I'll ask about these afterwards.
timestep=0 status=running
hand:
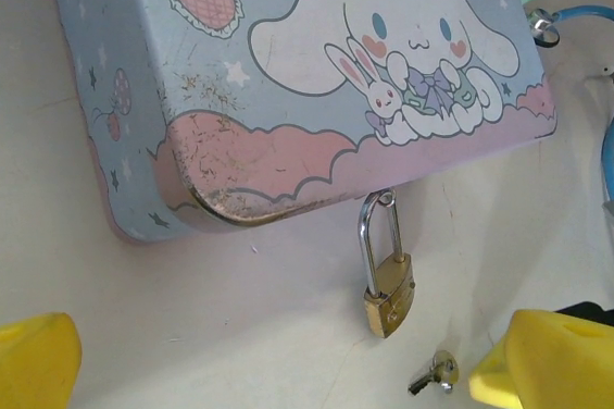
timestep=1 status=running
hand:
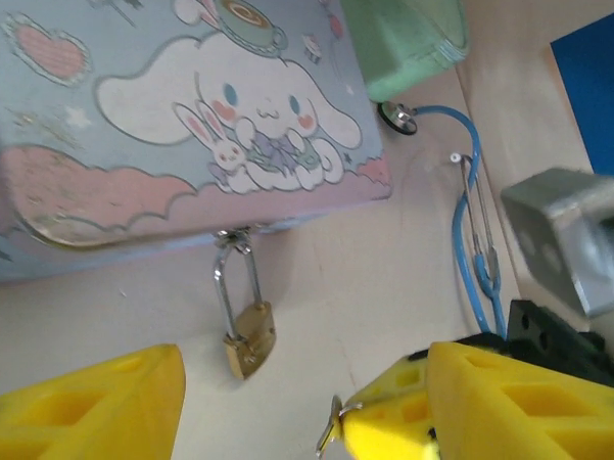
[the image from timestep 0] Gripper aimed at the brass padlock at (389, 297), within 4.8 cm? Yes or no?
No.
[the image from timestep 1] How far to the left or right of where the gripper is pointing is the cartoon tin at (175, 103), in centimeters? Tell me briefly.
Should be 3.9 cm left.
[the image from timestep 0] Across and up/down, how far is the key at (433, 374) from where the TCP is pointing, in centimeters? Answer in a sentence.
Translate 7.1 cm right and 10.7 cm down.
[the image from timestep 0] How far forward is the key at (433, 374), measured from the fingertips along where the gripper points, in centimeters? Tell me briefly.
About 7.7 cm.
